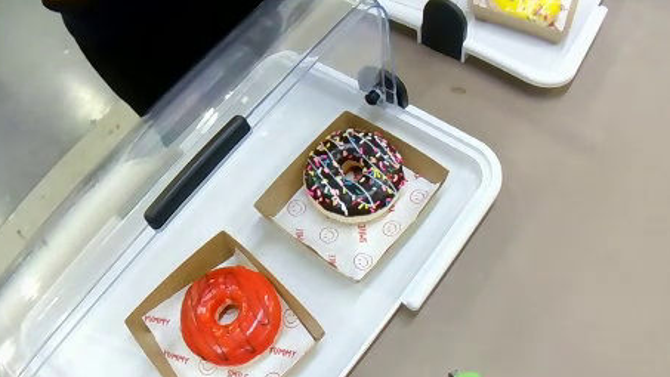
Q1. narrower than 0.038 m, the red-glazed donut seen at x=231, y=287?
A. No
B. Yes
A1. A

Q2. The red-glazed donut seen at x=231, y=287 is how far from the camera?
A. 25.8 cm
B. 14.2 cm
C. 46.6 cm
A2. C

